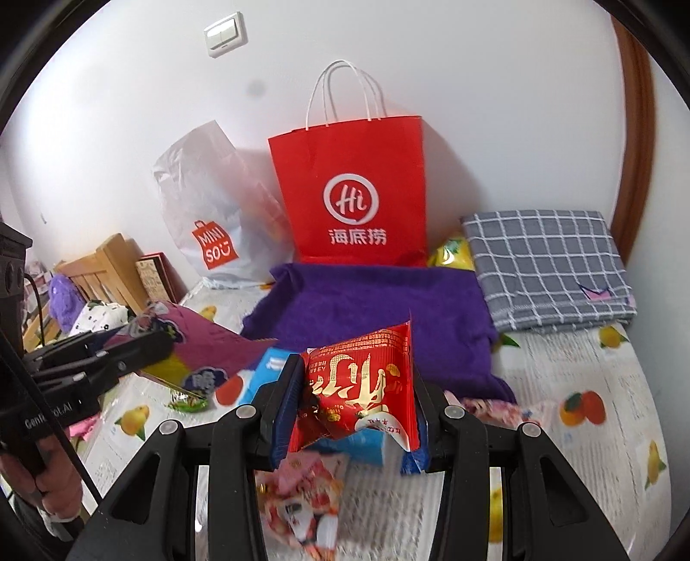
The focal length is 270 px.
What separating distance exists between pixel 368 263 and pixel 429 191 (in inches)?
7.04

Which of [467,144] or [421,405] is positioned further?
[467,144]

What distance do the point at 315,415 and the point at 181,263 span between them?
83.4 cm

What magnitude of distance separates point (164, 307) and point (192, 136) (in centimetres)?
33.5

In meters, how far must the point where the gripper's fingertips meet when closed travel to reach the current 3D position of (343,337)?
0.244

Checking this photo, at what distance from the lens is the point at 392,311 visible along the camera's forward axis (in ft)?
1.308

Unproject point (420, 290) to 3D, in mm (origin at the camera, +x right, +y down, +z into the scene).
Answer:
(114, -5, 424)

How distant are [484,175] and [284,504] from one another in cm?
54.1

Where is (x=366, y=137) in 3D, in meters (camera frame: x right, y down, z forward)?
(0.022, -0.212, 0.318)

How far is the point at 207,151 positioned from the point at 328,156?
0.659 ft

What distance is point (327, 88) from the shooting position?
0.354 m

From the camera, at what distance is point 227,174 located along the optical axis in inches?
14.82

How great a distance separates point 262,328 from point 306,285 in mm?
125

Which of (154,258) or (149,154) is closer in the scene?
(149,154)

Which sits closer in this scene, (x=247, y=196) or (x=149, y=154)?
(x=247, y=196)

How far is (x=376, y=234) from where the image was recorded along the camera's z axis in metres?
0.413

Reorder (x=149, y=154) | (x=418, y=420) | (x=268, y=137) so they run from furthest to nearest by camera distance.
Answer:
1. (x=149, y=154)
2. (x=268, y=137)
3. (x=418, y=420)

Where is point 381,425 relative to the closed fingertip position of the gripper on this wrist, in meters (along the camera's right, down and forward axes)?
(0.009, 0.008, -0.049)

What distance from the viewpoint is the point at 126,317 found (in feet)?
2.812

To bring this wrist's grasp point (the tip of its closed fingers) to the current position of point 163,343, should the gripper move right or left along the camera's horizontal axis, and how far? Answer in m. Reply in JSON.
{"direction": "left", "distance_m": 0.112}

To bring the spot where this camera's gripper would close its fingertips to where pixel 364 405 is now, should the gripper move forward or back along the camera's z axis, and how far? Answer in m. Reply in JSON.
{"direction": "back", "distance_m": 0.044}

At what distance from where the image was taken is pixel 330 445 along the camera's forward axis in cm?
22.6

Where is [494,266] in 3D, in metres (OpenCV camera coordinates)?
(0.224, -0.042, 0.369)

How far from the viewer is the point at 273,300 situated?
0.423m

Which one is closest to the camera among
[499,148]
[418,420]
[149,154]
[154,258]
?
[418,420]

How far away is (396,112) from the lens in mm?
368

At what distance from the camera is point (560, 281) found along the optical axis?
0.340m
